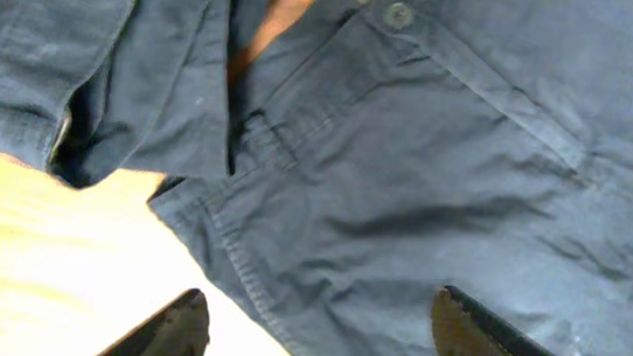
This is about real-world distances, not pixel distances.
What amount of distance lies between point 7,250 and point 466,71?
0.34 meters

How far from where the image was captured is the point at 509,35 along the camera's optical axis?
0.795ft

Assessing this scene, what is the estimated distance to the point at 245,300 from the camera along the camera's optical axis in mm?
247

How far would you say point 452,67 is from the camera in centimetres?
24.2

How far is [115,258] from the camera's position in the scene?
10.76 inches

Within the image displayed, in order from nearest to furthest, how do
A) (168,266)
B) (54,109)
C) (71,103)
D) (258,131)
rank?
(54,109) < (71,103) < (258,131) < (168,266)

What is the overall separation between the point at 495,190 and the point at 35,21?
0.26 m

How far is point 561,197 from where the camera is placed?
0.24 metres

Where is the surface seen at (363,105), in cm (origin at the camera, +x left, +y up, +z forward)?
(-3.0, 4.6, 23.8)

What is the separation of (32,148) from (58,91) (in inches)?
1.06

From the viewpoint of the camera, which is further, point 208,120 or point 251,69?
point 251,69

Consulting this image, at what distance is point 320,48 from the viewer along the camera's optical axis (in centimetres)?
23.8

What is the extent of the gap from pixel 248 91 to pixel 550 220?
0.694ft

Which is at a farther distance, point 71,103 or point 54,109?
point 71,103

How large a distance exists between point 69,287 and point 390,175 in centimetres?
24.5

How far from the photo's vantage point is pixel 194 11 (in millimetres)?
182

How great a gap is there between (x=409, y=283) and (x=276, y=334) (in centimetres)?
9.3

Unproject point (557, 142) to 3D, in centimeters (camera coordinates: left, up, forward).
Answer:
(-15.7, 2.3, 24.3)

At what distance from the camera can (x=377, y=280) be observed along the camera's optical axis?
0.795 ft

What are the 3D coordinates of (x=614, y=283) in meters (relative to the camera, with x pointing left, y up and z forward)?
(-0.197, -0.069, 0.246)

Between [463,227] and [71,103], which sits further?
[463,227]

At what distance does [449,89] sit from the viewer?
0.794 feet

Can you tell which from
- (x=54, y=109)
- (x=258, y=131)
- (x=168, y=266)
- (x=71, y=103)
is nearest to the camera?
(x=54, y=109)
